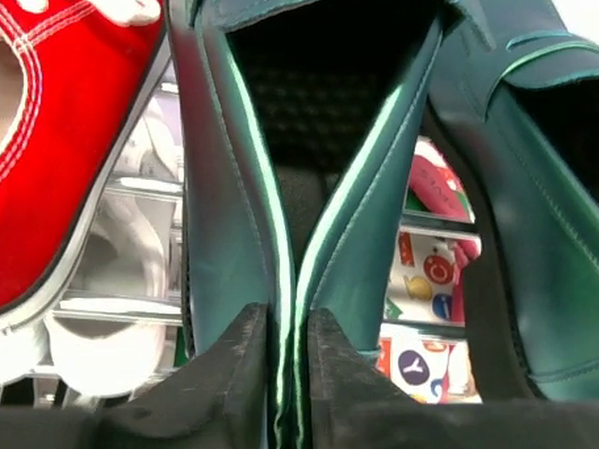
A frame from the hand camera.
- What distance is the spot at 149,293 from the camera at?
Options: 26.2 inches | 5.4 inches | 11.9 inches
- 11.9 inches
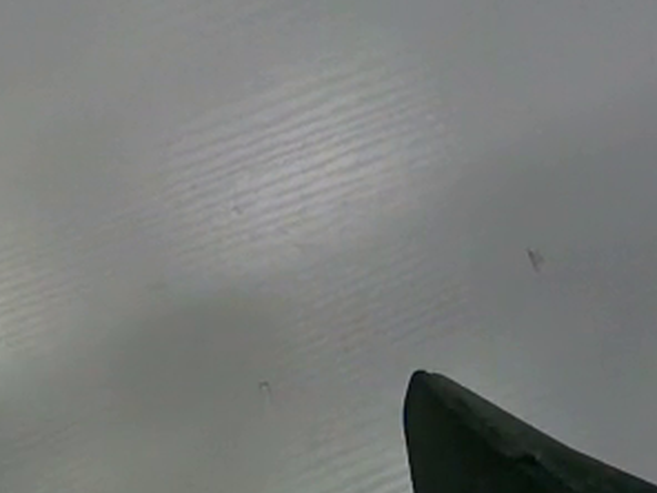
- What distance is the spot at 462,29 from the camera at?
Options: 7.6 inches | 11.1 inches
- 11.1 inches
